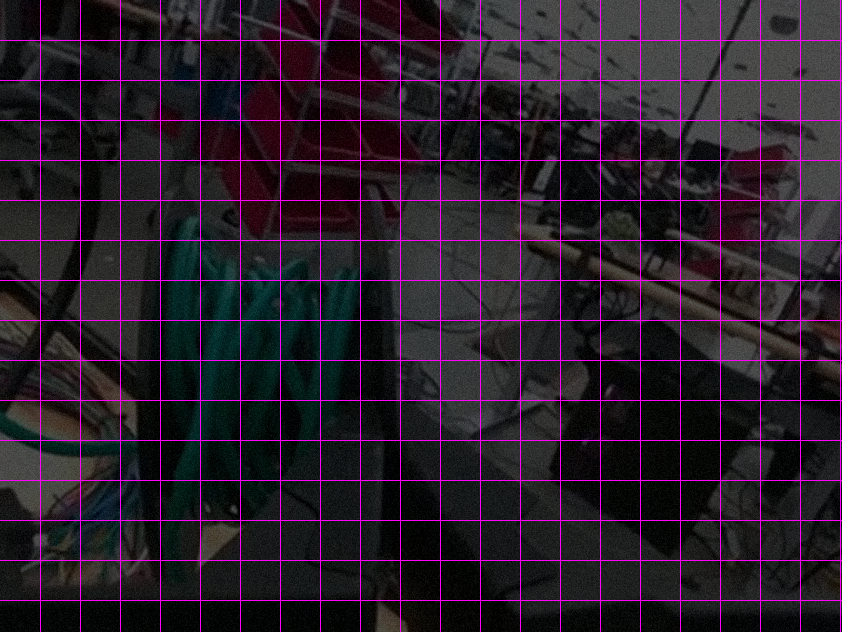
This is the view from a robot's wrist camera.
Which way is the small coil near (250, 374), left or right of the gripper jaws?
left

